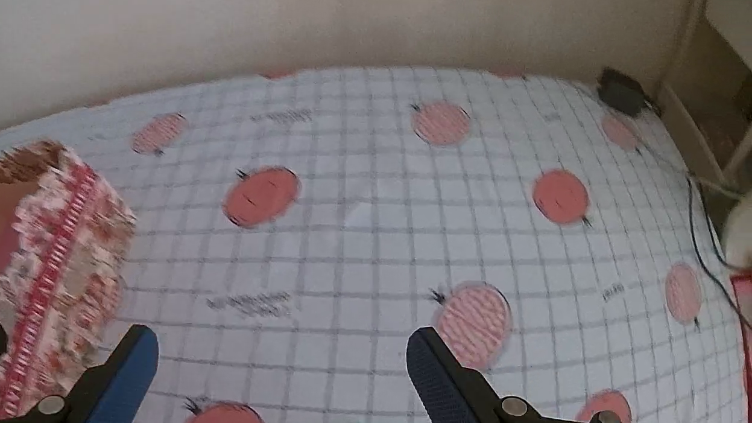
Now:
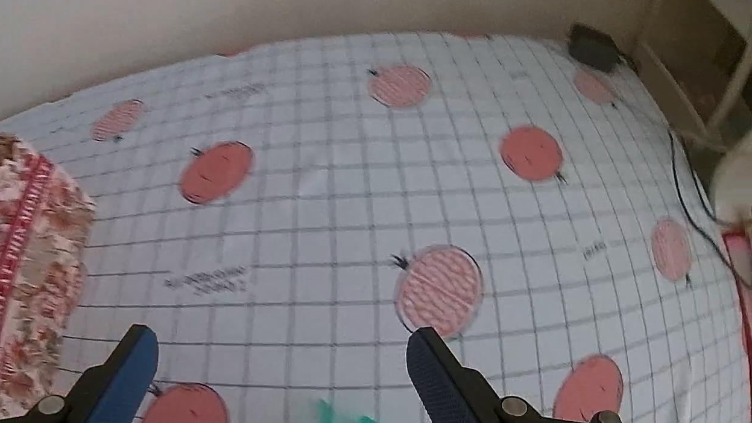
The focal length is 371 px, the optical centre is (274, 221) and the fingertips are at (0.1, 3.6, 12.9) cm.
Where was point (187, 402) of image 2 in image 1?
[226, 421]
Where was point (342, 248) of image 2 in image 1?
[384, 280]
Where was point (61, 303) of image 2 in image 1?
[98, 315]
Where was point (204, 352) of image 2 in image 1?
[245, 373]
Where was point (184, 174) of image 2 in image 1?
[228, 196]
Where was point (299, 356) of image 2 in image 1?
[339, 381]
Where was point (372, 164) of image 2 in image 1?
[413, 200]
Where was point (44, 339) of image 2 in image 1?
[79, 350]
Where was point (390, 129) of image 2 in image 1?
[431, 166]
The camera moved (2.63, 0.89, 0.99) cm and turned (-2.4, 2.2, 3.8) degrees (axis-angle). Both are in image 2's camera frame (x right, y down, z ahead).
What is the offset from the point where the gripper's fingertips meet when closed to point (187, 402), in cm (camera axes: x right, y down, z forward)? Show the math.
Match in image 1: (226, 421)
Lens distortion: too large to triangulate
Depth by eye ~ 23.5 cm
Right of the camera ~ -6.2 cm
Down from the camera ~ 12.9 cm
From the fingertips = (right, down, depth) - fingertips = (-6.2, 12.9, 23.5) - (0.1, 3.6, 12.9) = (-6.3, 9.3, 10.6) cm
Would the fingertips close on that exact spot? no
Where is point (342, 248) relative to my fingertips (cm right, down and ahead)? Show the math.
Match in image 1: (384, 280)
Lens distortion: too large to triangulate
Depth by eye ~ 26.6 cm
Right of the camera = (x - centre x) * depth / focal length = (342 - 274) * 26.6 / 371 = 4.9 cm
Down from the camera = (y - centre y) * depth / focal length = (248 - 221) * 26.6 / 371 = 1.9 cm
From the fingertips = (right, down, depth) - fingertips = (4.9, 1.9, 26.6) - (0.1, 3.6, 12.9) = (4.8, -1.7, 13.7) cm
Would the fingertips close on that exact spot? no
